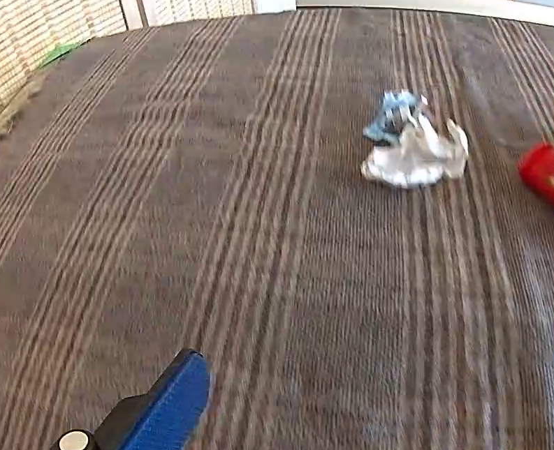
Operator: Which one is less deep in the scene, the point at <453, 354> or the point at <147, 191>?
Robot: The point at <453, 354>
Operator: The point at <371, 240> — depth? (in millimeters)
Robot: 250 mm
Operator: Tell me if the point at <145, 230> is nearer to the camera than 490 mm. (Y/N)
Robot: Y
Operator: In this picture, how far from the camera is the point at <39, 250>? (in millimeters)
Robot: 293 mm
